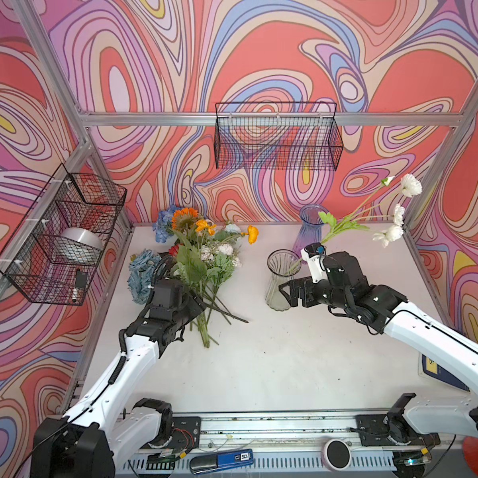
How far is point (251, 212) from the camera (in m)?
1.253
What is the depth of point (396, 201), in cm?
122.4
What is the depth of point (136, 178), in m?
1.110
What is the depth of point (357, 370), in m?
0.856
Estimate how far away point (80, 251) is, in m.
0.729
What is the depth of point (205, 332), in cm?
91.2
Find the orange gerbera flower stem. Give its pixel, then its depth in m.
(181, 218), 0.994 m
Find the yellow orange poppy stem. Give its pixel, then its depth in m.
(252, 232), 1.049 m
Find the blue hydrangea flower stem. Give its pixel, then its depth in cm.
(162, 226), 112.6 cm
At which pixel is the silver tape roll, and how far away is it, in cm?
(76, 244), 70.8 cm
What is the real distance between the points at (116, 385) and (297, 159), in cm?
89.8
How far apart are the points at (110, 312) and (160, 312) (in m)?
0.440
